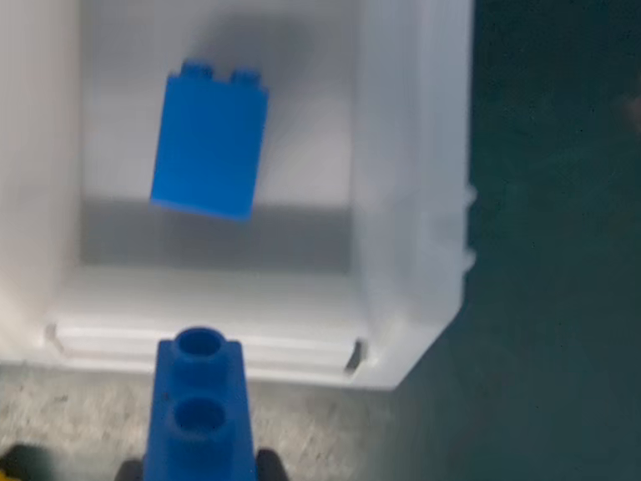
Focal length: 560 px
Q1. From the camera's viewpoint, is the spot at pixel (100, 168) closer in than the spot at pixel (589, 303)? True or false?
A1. true

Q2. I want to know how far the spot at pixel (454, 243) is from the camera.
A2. approx. 5.5 inches

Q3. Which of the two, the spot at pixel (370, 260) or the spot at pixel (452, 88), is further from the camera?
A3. the spot at pixel (370, 260)

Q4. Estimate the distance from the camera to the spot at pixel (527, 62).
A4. approx. 8.4 inches

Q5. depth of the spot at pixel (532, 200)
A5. approx. 8.8 inches

